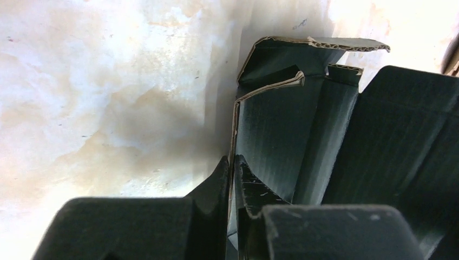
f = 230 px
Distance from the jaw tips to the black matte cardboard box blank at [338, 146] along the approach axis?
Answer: 2.2 cm
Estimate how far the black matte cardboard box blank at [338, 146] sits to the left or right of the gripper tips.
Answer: right: 7.9 cm
